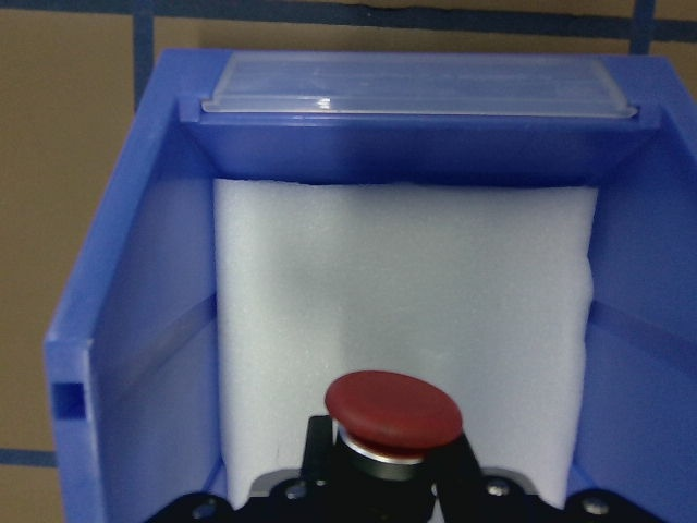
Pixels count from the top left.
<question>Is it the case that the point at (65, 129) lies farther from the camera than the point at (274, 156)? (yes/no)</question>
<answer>Yes.</answer>
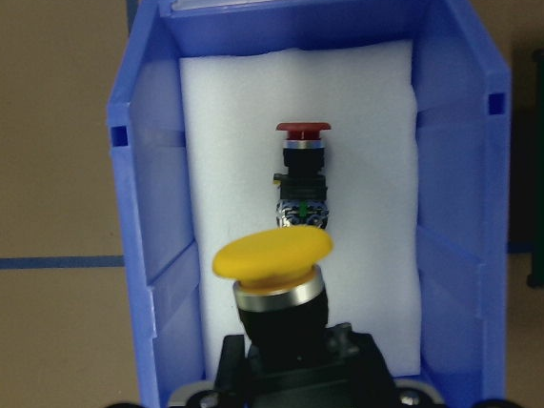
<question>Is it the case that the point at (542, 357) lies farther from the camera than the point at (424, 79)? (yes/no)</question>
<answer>Yes.</answer>
